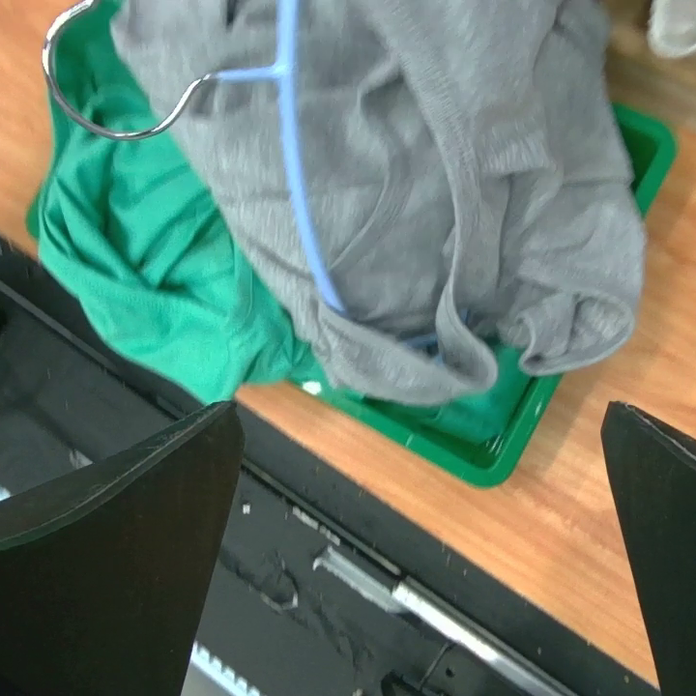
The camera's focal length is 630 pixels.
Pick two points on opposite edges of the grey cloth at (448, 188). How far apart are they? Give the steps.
Physical size ≈ 22.3 cm
Edges: (229, 225), (627, 158)
Apparent size = √((627 - 229)² + (225 - 158)²) = 404 px
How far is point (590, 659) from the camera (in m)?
0.404
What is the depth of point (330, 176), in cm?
32.7
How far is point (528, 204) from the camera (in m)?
0.325
